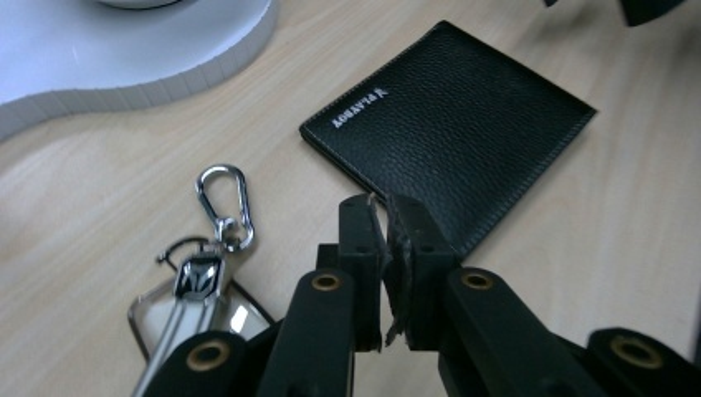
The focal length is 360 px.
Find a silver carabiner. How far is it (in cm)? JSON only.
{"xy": [235, 242], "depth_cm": 14.7}
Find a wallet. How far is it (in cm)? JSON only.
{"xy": [448, 129], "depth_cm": 16.7}
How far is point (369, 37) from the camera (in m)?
0.223
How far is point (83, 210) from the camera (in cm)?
15.5
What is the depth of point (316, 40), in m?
0.219
